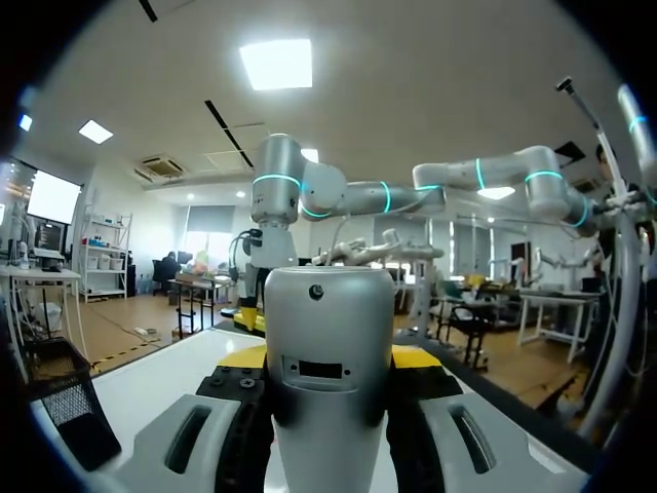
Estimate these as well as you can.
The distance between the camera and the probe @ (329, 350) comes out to 0.07 metres.
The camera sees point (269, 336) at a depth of 0.08 metres.
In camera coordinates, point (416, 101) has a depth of 1.68 metres.
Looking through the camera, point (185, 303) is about 3.70 metres away.
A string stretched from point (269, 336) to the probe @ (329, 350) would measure 0.03 metres.
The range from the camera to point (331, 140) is 2.62 metres.
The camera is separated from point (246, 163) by 3.25 metres.
